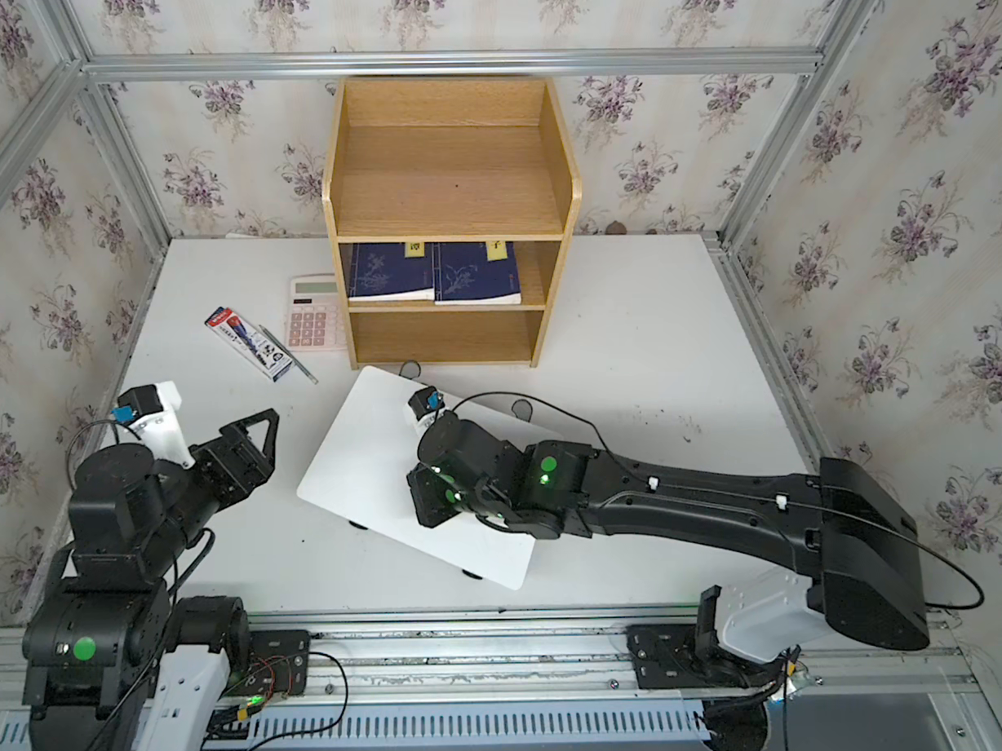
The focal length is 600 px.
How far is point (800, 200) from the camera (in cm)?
105.5
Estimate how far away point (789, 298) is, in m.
1.104
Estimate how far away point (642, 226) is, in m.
1.264
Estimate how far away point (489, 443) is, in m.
0.582
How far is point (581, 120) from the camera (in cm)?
108.6
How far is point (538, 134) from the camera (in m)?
0.930
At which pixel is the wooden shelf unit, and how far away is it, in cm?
(452, 205), 82.5 cm
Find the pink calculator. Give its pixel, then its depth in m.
(317, 320), 1.076 m
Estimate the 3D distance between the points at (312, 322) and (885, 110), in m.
0.957
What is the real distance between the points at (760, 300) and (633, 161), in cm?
38.1
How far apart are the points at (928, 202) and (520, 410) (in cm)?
63.1
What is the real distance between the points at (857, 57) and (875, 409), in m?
0.548
